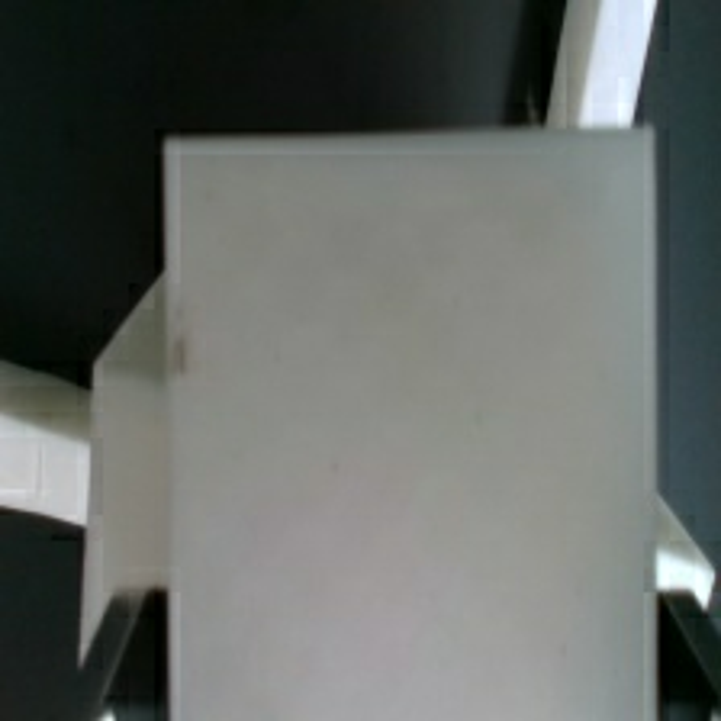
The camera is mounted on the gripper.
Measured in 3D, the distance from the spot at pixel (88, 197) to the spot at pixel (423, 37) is 144 millimeters.
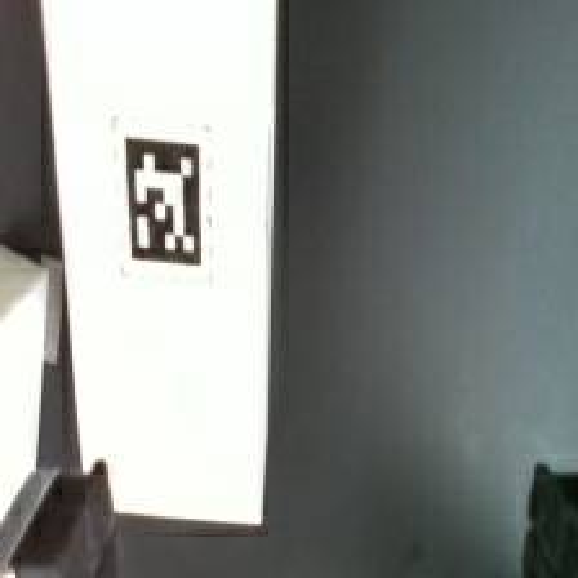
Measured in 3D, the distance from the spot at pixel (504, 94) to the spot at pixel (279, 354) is 93 millimeters.
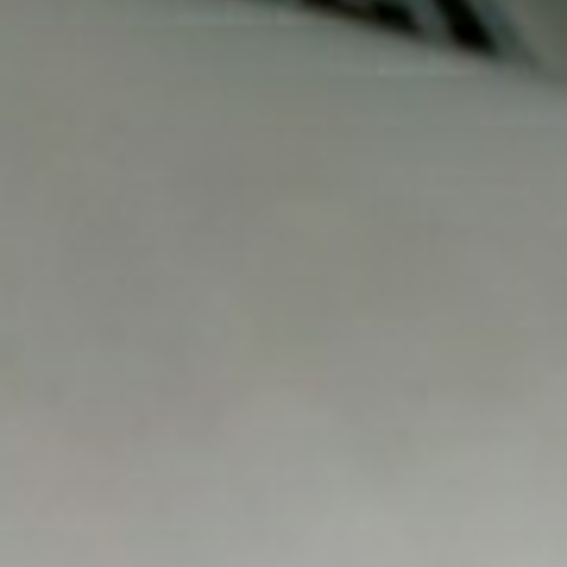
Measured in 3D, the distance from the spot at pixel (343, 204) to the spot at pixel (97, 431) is 17 millimeters.
